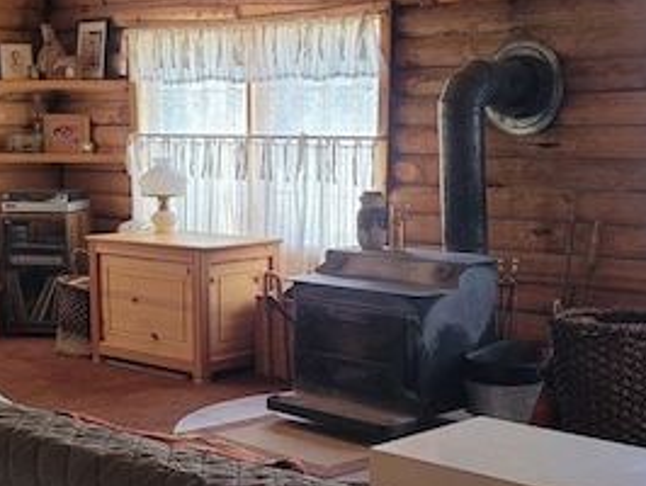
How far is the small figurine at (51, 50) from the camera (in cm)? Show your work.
Edges: (49, 23), (45, 78)
Real size ≈ 34.7 cm
Apparent size = √((49 - 45)² + (78 - 23)²) = 55 px
Focal length ≈ 1150 px
Distance = focal length · real size / apparent size = 1150 · 34.7 / 55 = 725.5 cm
